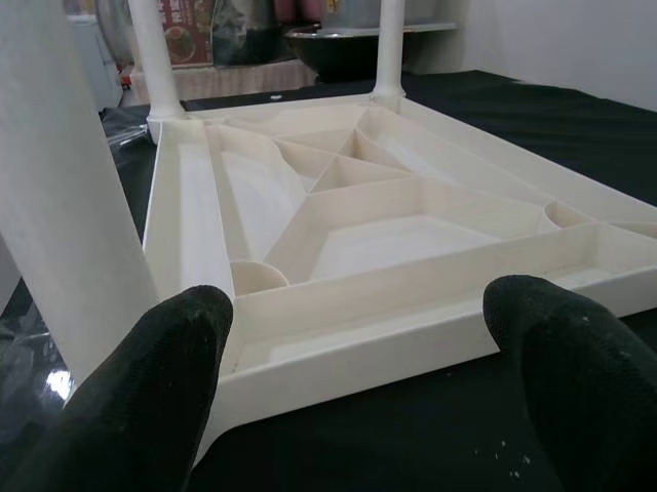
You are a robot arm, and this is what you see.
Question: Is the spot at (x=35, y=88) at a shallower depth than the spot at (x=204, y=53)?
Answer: Yep

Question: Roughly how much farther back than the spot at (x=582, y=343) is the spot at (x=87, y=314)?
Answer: 0.062 m

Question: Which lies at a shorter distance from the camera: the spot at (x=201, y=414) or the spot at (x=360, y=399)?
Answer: The spot at (x=201, y=414)

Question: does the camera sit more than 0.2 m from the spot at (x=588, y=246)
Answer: Yep

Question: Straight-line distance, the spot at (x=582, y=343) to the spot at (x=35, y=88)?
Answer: 0.132 m

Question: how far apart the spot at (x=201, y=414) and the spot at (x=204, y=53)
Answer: 1.286 m

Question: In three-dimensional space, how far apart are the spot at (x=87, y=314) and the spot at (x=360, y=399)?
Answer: 0.122 m

